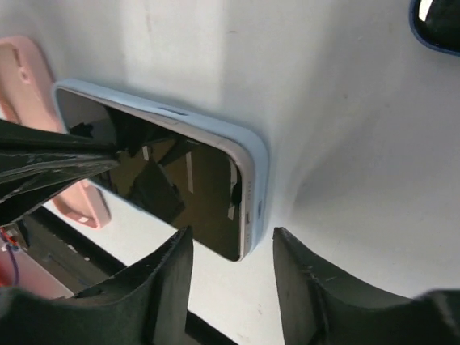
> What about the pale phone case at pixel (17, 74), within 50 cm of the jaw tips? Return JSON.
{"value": true}
